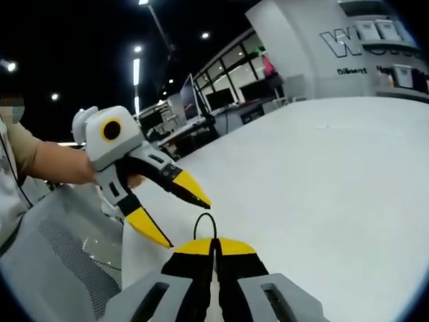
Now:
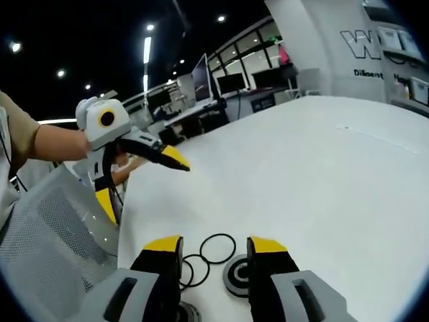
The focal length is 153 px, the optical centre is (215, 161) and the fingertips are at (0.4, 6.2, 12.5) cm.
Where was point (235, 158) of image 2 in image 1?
[225, 168]
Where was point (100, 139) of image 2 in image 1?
[105, 157]
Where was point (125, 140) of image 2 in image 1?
[134, 159]
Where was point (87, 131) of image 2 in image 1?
[88, 148]
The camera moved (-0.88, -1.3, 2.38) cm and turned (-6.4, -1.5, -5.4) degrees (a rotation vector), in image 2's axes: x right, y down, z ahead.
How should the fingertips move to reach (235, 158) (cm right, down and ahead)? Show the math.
Same point in image 1: (225, 168)
Lens distortion: small
With the camera's turn undone = (225, 168) rotated by (6.4, 1.5, 5.4) degrees = (229, 152)
Shift in x = 229 − 235 = -6 px, too small to triangulate
Depth ≈ 34.6 cm
Right of the camera = (x − centre x) × depth ÷ focal length = (235 − 215) × 34.6 ÷ 153 = 4.5 cm
Down from the camera = (y − centre y) × depth ÷ focal length = (158 − 161) × 34.6 ÷ 153 = -0.7 cm
From the fingertips = (right, down, depth) − fingertips = (4.5, -0.7, 34.6) − (0.4, 6.2, 12.5) = (4.1, -6.9, 22.1) cm
Between the fingers? no
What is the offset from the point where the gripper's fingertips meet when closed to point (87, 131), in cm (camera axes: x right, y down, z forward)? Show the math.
Same point in image 1: (88, 148)
Lens distortion: too large to triangulate
Depth ≈ 15.9 cm
Right of the camera ≈ -18.3 cm
Down from the camera ≈ -4.3 cm
From the fingertips = (right, down, depth) − fingertips = (-18.3, -4.3, 15.9) − (0.4, 6.2, 12.5) = (-18.7, -10.5, 3.4) cm
Between the fingers? no
